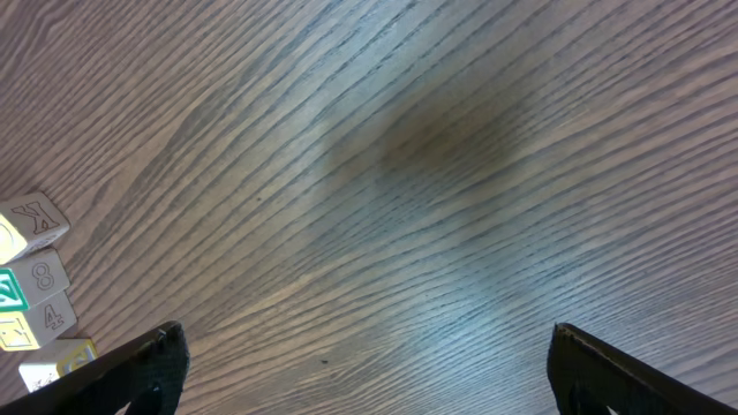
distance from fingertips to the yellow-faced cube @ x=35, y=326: 27 cm.
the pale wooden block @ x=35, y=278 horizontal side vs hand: Left.
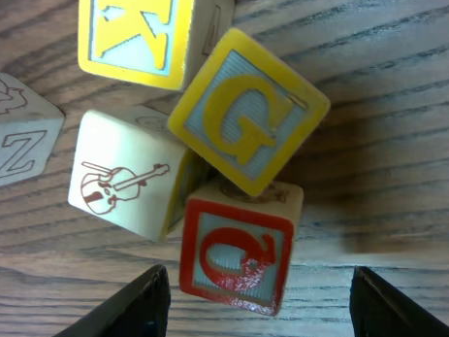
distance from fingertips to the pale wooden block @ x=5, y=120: 9 cm.
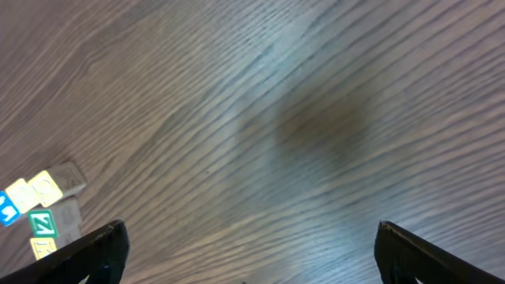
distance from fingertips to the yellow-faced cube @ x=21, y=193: 28 cm.
